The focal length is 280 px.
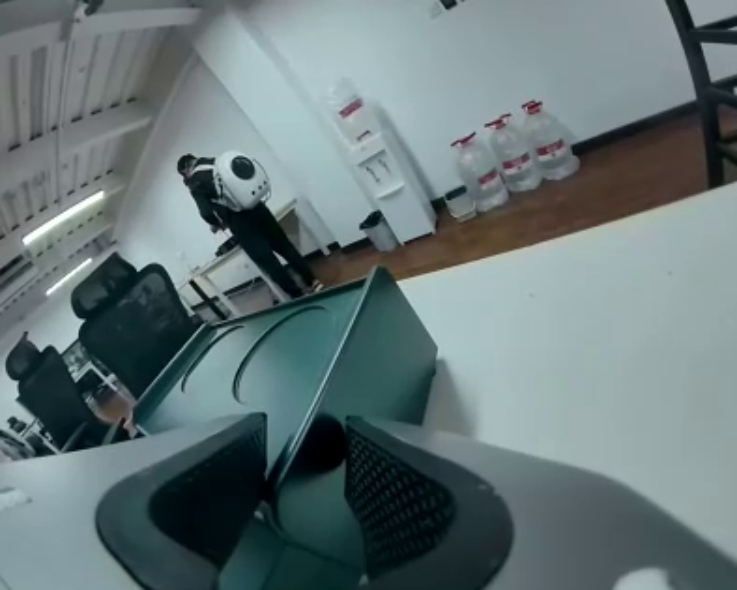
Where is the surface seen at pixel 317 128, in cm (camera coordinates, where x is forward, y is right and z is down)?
(200.2, -36.1, -132.0)

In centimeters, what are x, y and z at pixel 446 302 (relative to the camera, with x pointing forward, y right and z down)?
(22.2, 6.0, 0.6)

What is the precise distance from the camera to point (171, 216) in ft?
10.403

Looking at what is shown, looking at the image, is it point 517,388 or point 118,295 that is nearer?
point 517,388

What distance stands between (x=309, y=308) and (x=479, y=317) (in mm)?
113

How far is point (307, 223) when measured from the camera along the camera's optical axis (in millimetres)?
2736

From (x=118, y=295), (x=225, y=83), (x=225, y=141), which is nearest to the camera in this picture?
(x=118, y=295)

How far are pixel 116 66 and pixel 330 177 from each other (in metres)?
2.338

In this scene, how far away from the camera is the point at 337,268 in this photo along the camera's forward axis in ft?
8.158

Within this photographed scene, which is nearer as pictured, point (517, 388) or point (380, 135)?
point (517, 388)

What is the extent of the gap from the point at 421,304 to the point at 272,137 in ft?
8.112

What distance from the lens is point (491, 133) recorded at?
1.765 meters

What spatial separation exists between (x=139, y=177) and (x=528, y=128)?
14.447 ft

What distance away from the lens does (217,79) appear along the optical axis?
1835mm

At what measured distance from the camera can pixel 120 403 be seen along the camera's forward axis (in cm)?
280.1

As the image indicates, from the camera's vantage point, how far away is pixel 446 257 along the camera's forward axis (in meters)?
1.768

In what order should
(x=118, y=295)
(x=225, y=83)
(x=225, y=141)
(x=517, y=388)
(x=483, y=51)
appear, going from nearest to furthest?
1. (x=517, y=388)
2. (x=118, y=295)
3. (x=483, y=51)
4. (x=225, y=83)
5. (x=225, y=141)

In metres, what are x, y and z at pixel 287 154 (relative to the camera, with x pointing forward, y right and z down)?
(2.201, -0.665, -1.222)

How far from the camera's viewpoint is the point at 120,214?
340.0cm

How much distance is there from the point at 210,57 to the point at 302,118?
1.043 meters

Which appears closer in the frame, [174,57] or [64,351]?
[174,57]

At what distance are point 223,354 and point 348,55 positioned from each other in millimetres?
2357

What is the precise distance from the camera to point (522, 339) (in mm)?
159
